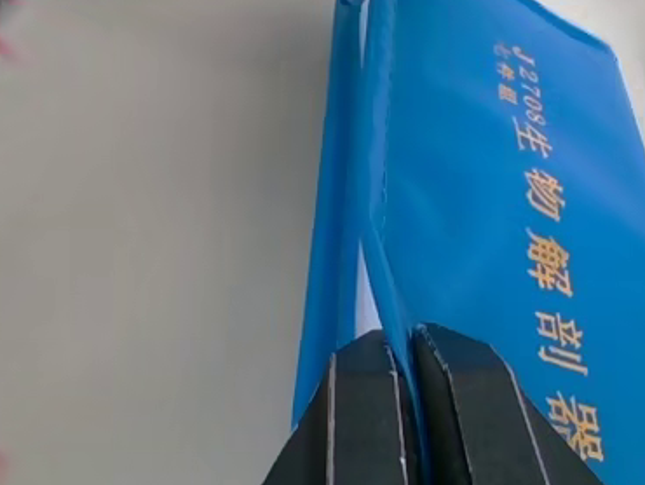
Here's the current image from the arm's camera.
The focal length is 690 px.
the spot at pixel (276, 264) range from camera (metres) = 0.141
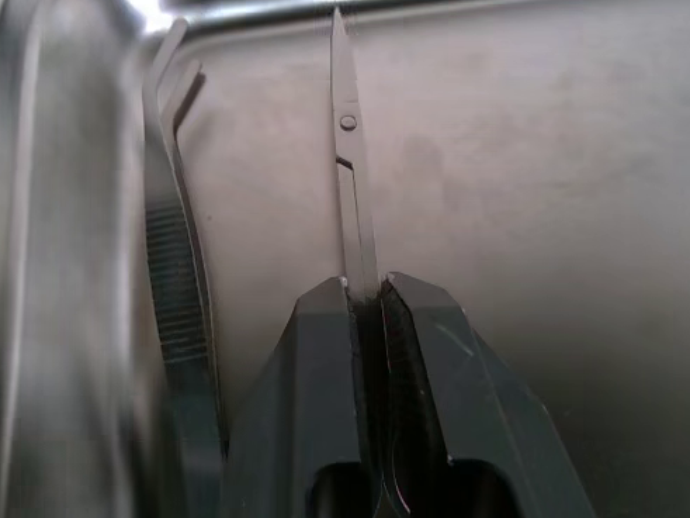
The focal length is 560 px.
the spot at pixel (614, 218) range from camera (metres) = 0.118
